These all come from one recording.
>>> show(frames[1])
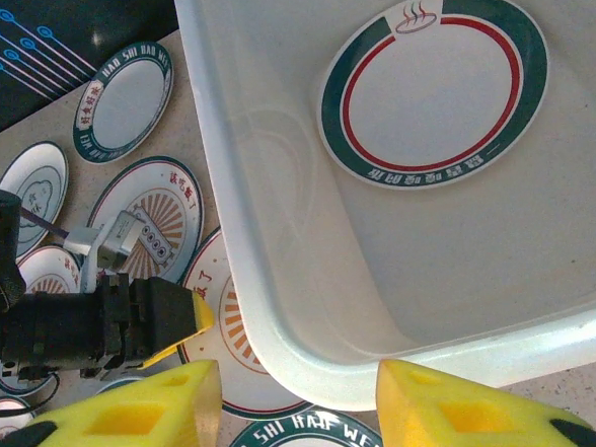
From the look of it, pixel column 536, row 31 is 30.2 centimeters from the camera.
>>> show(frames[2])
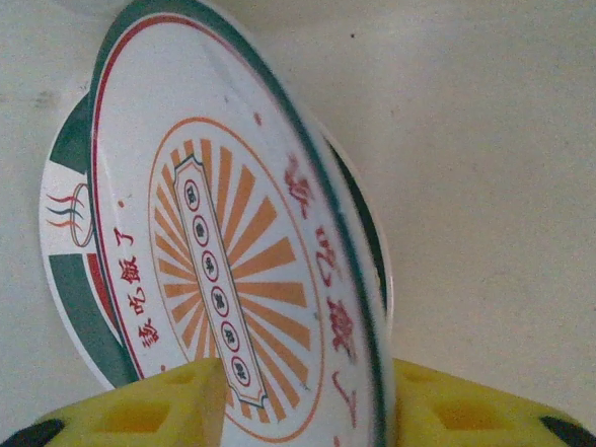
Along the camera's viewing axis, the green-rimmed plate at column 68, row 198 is 19.9 centimeters out.
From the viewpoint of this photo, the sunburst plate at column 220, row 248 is 14.5 centimeters away.
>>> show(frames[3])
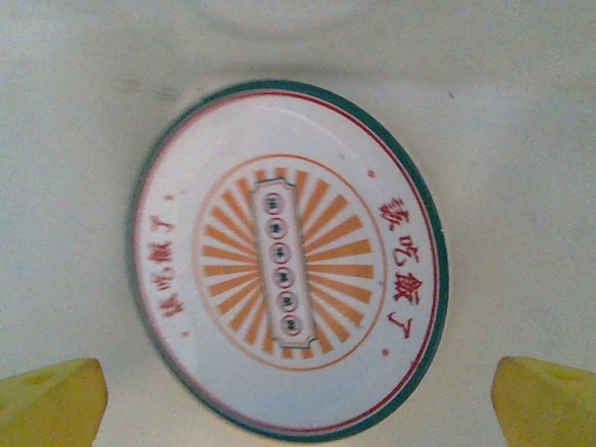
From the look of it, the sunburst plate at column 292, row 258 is 20.3 centimeters from the camera.
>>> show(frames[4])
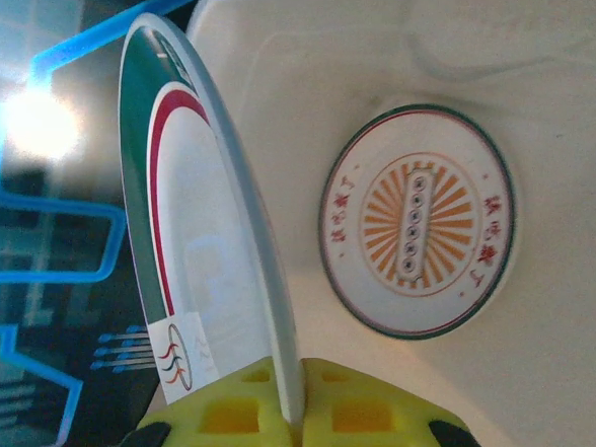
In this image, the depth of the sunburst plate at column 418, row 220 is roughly 31.1 centimeters.
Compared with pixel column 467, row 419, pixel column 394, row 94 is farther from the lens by 6.2 centimeters.
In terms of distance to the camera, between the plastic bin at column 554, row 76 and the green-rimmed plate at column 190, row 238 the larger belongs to the plastic bin.
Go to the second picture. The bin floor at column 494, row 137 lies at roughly 13.2 centimeters from the camera.
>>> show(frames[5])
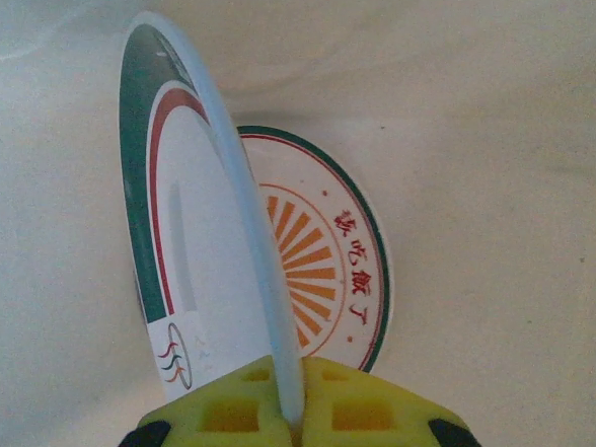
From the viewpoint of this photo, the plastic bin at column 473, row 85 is 19.9 centimeters away.
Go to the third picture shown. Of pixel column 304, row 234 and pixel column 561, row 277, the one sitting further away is pixel column 304, row 234.
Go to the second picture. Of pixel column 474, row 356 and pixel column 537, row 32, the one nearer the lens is pixel column 537, row 32.
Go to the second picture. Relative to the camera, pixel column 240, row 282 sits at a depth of 14.1 centimeters.
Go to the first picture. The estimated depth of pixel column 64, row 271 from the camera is 48.1 centimeters.
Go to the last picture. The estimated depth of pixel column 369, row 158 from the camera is 22.5 centimeters.
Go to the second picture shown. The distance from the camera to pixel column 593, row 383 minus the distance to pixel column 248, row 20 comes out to -2.2 centimeters.
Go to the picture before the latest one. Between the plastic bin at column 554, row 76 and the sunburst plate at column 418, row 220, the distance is 12.8 centimeters.
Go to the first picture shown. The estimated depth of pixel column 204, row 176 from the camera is 43.2 centimeters.
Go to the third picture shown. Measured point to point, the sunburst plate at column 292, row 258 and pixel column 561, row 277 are 11.8 centimeters apart.
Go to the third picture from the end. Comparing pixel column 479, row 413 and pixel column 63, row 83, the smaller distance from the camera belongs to pixel column 479, row 413.
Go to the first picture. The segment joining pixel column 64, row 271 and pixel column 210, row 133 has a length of 39.4 centimeters.
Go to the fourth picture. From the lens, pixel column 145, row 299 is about 21.3 centimeters away.
